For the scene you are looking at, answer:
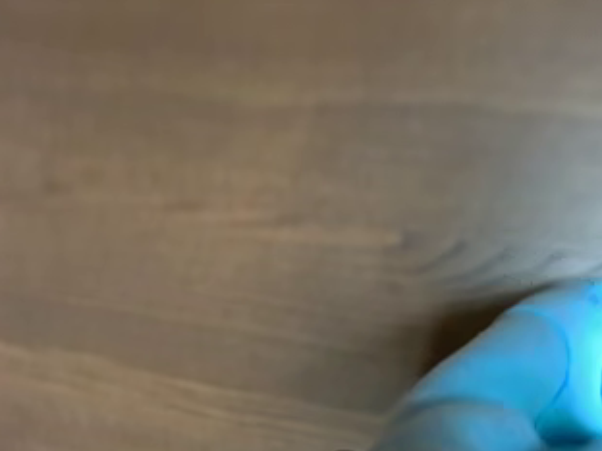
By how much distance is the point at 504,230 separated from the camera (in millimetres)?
394

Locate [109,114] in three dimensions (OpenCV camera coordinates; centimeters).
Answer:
(-13.9, -8.1, 48.9)

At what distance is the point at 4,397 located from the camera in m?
0.487

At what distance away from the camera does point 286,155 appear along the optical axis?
0.444m

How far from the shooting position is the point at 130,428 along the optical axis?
0.454 metres

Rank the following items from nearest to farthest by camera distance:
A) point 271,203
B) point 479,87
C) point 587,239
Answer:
point 587,239 → point 479,87 → point 271,203

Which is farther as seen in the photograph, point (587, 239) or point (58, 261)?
point (58, 261)

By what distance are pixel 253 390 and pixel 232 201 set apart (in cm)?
13.2

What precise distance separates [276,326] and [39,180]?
0.710 ft

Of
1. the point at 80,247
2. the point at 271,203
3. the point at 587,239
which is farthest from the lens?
the point at 80,247

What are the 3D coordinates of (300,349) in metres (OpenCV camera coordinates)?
(0.000, 0.084, 0.424)

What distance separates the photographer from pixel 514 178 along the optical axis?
15.59 inches

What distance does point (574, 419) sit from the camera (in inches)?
13.68

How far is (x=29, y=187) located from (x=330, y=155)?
0.233 m

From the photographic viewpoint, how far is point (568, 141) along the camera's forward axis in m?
0.388

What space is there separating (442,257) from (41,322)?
0.980ft

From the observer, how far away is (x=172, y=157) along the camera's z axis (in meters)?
0.469

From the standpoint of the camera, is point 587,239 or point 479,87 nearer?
point 587,239

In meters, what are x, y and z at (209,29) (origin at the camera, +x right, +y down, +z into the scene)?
(-0.064, -0.140, 0.473)

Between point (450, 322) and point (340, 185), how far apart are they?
0.118m

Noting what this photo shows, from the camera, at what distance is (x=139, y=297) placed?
0.464 meters

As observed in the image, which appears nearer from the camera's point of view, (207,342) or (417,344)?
(417,344)

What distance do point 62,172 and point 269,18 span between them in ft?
0.627
